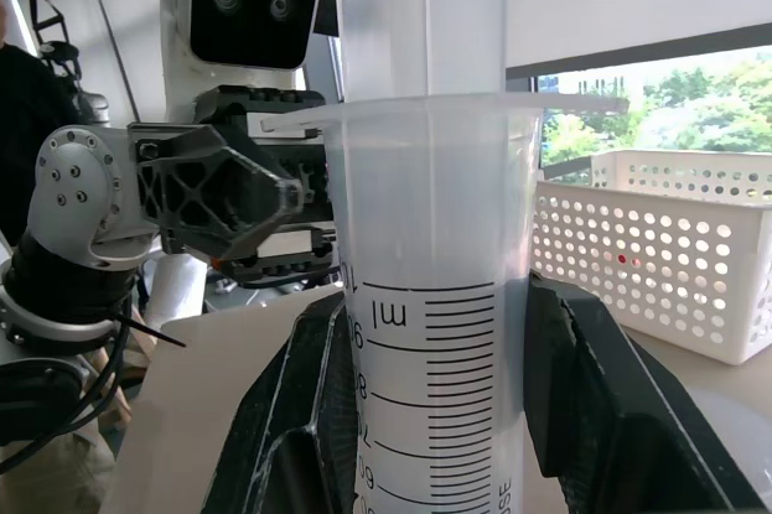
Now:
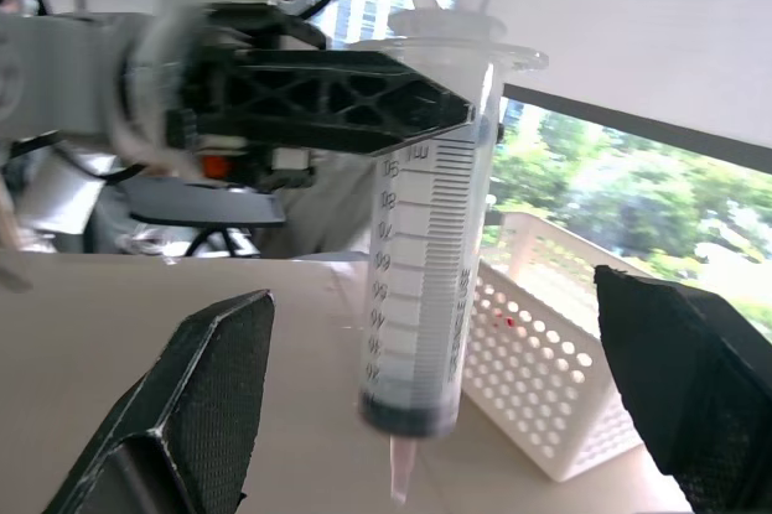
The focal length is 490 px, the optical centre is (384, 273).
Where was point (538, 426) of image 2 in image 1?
[697, 317]
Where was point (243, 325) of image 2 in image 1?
on the gripper
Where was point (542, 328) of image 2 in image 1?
[669, 223]
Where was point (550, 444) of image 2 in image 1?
[716, 328]
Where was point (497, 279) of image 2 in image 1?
[607, 195]
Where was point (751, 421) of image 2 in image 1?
on the gripper
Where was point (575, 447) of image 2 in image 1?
[743, 325]
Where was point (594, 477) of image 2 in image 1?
out of view
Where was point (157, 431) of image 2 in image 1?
on the gripper
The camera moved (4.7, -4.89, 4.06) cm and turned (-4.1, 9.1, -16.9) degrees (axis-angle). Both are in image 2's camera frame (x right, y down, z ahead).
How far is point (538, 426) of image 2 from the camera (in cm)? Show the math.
Match in image 1: (697, 317)
Lens distortion: small
With the camera's turn undone = (697, 317) rotated by (4.1, -9.1, 16.9) degrees = (577, 351)
Parallax in y = 351 − 426 = -75 px
Pixels from centre = 351 − 273 = 78 px
Depth = (focal length × move down − pixels from centre × move ahead) / parallax = (490 × (-4.89) − 78 × 4.06) / (-75) = (-2396.1 − 316.68) / (-75) = -2712.78 / (-75) = 36.2 cm
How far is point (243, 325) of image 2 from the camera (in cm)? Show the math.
Match in image 1: it moves with the camera, so can't triangulate
Depth ≈ 8.7 cm
